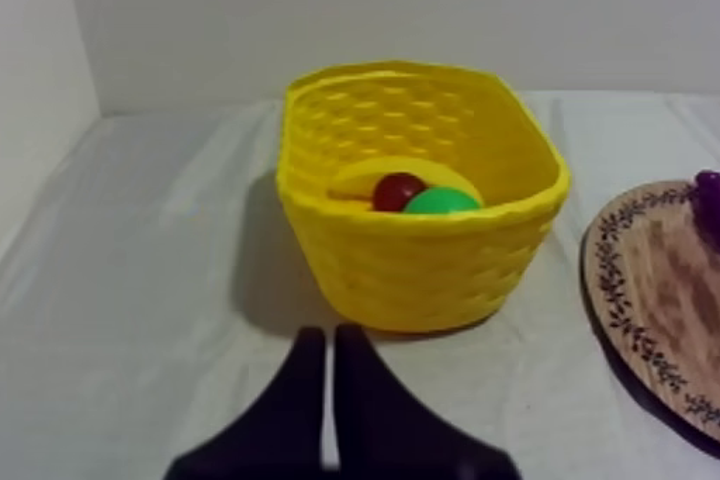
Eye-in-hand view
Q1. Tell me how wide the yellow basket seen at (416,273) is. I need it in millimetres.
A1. Around 172 millimetres.

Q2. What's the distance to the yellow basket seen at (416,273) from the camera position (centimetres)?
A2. Around 32 centimetres.

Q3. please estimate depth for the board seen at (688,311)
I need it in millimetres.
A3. Around 336 millimetres.

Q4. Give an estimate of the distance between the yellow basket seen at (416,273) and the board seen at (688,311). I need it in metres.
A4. Around 0.23 metres.

